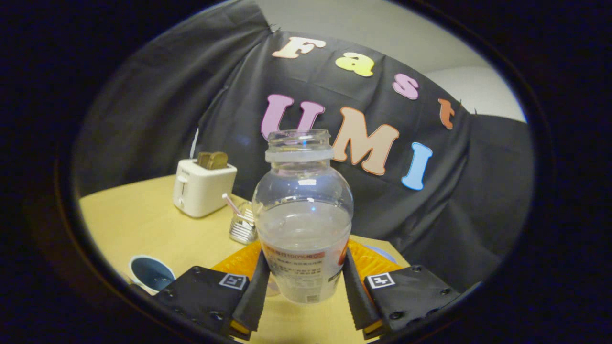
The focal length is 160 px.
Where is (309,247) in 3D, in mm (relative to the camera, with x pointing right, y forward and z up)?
(0, 81, -45)

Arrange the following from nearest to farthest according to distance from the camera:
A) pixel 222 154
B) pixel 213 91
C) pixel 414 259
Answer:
pixel 222 154, pixel 213 91, pixel 414 259

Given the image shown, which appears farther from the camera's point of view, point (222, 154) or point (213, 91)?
point (213, 91)

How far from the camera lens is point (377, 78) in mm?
672

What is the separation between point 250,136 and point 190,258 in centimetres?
67.5

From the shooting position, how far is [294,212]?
3.24 inches

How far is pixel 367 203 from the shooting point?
746 millimetres

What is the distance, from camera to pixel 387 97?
2.256ft

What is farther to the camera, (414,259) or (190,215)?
(414,259)

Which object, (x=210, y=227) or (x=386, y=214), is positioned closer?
(x=210, y=227)

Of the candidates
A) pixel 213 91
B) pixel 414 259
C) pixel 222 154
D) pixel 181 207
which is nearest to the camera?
pixel 181 207

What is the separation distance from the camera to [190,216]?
36.1 centimetres

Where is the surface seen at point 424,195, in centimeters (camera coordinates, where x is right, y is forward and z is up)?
(66.2, 72.0, -11.6)

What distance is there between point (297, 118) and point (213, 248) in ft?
2.288

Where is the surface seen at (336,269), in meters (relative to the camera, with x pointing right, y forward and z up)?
(0.020, 0.097, -0.078)

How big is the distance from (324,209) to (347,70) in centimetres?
96.3

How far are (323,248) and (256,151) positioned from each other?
0.736m

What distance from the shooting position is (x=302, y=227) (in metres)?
0.081

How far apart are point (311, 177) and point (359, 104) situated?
78.3 centimetres

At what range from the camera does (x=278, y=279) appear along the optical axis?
102mm

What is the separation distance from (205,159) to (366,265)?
1.664 ft

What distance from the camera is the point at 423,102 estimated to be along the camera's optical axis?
687 millimetres

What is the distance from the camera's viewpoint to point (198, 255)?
9.40 inches
